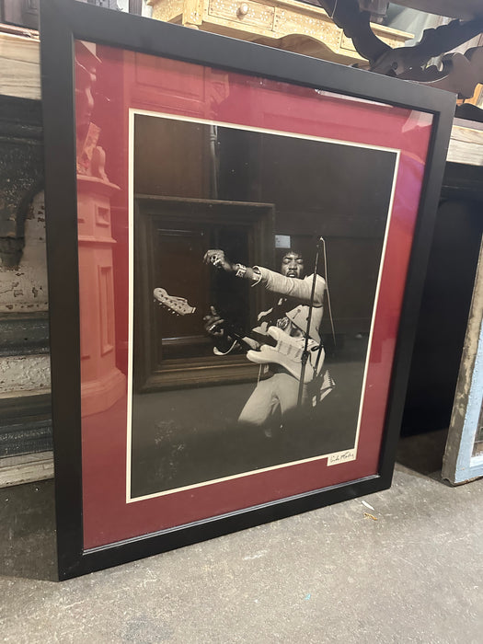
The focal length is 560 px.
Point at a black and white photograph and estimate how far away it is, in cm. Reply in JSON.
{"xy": [249, 296], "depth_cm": 80.7}
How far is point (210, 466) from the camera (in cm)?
84.2
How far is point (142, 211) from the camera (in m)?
0.717
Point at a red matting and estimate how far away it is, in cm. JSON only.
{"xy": [260, 113], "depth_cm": 74.3}
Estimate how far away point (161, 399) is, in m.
0.786
